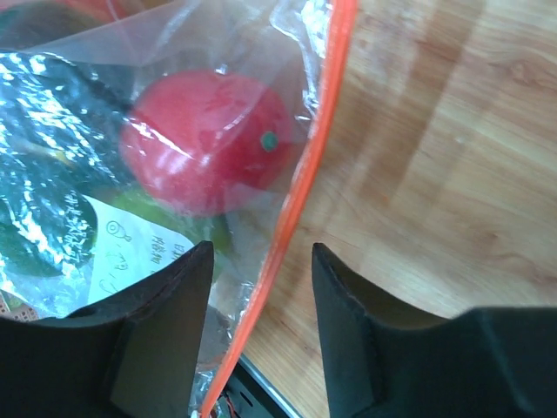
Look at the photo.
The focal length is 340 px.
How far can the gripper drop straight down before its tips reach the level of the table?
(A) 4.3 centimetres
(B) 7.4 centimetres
A
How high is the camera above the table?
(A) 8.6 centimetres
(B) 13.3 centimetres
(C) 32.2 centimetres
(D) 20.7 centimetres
B
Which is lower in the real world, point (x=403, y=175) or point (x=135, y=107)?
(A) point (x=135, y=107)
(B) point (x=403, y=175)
B
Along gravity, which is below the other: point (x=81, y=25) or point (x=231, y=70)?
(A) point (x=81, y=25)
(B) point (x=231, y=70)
B
